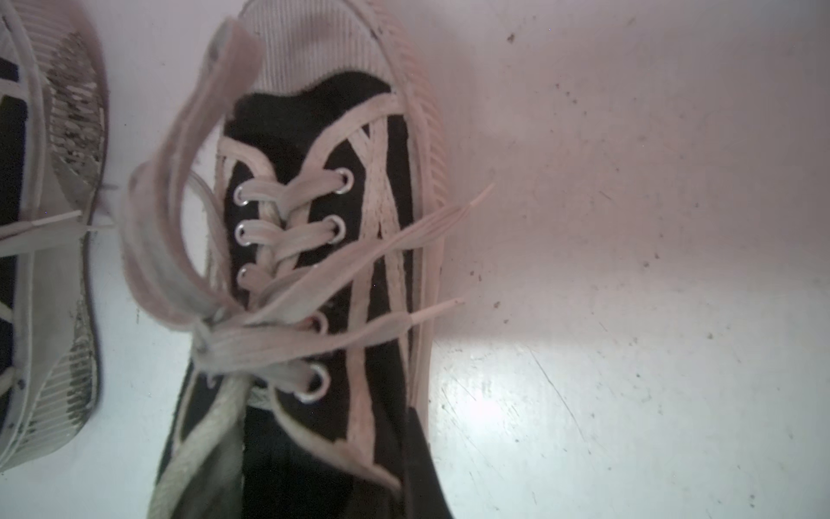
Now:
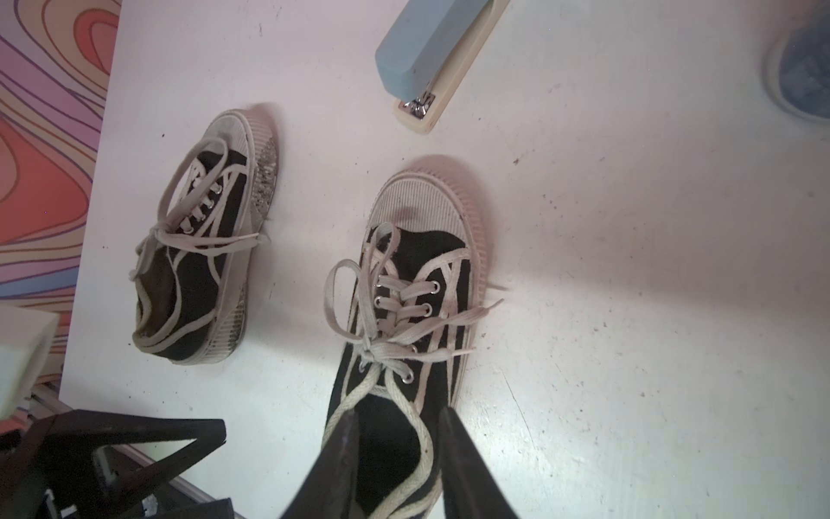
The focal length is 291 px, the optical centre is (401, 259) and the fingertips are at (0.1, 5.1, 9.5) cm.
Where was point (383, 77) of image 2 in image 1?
out of view
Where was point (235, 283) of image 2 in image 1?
[57, 309]
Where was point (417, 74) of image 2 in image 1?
out of view
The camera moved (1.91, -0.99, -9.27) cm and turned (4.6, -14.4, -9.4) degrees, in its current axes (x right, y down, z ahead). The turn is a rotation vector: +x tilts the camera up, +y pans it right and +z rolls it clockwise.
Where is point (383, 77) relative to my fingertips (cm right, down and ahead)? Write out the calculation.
In image 1: out of view, so can't triangulate
Depth by eye ≈ 21.3 cm
Right of the camera ≈ -1.3 cm
Down from the camera ≈ -12.4 cm
Offset = (right, down, depth) - fingertips = (-1.3, -12.4, 21.3) - (0.1, 5.1, 9.5) = (-1.4, -17.5, 11.8) cm
If I closed now, would that point be between the fingertips? no
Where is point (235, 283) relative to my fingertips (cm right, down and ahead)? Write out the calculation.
In image 1: (57, 309)
Lens distortion: small
Without the rotation = (57, 309) rotated by (-4.6, 14.4, 9.4) degrees = (188, 280)
Disparity in x = 188 - 235 = -47 px
Pixels from centre = 188 - 401 = -213 px
Depth = (focal length * move right - pixels from centre * move ahead) / disparity = (291 * 1.91 - (-213) * (-9.27)) / (-47) = (555.81 - 1974.51) / (-47) = -1418.7 / (-47) = 30.2 cm
Right of the camera ≈ -17.2 cm
Down from the camera ≈ 2.3 cm
Offset = (right, down, depth) - fingertips = (-17.2, 2.3, 30.2) - (0.1, 5.1, 9.5) = (-17.3, -2.8, 20.7) cm
If I closed now, would that point be between the fingertips? no
